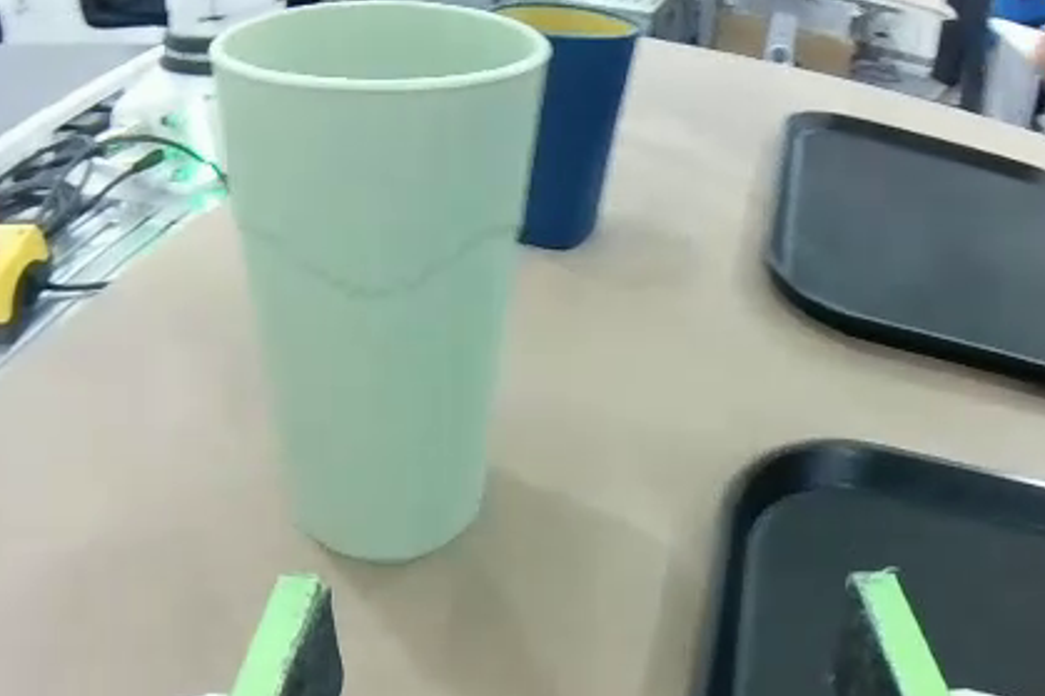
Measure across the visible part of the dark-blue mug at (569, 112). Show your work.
Real size: about 12.9 cm
Endpoints: (569, 6), (569, 248)
Size in pixels = 248 - 6 = 242 px
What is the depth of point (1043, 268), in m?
0.541
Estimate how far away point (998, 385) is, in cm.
42.3
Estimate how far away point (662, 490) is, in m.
0.333
